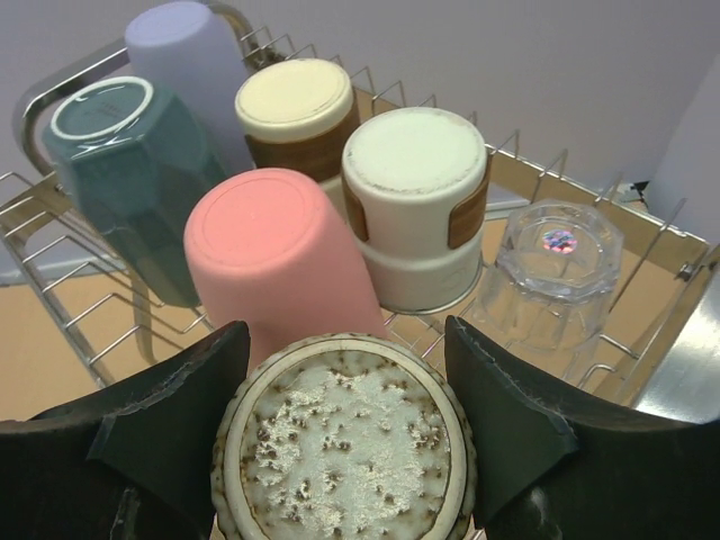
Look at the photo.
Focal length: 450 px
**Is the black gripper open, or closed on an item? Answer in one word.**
Closed

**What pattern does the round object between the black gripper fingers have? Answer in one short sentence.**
It is whitish with brown speckles.

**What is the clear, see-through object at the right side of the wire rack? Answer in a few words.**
An upturned drinking glass

**How far from the camera would you say the spot at column 325, row 492 is, in mm? Use a full sentence.**
The spot at column 325, row 492 is at a depth of 90 millimetres.

